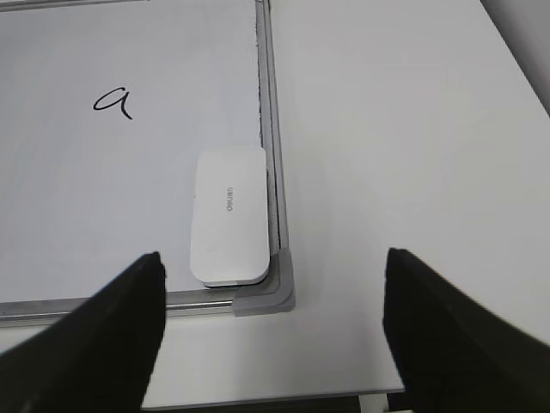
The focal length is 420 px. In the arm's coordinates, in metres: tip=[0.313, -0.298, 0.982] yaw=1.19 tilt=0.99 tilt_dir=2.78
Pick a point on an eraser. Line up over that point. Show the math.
Eraser: pixel (229, 216)
Where the gripper would land: (276, 386)
Offset right in the image ≈ -0.036 m
Offset up in the image ≈ 0.120 m
Image right, in the arm's axes = (cos(yaw), sin(yaw)) = (cos(1.19), sin(1.19)) = (0.372, 0.928)
Image up, in the arm's axes = (-sin(yaw), cos(yaw)) = (-0.928, 0.372)
Move = offset right * image right + offset up * image up = -0.036 * (0.372, 0.928) + 0.120 * (-0.928, 0.372) = (-0.125, 0.011) m
Target = tip + move = (0.313, -0.298) + (-0.125, 0.011) = (0.188, -0.287) m
Length of the move = sqrt((-0.125)^2 + 0.011^2) = 0.125 m
Lined up before the move (within 0.02 m)? 0.125 >= 0.02, so no
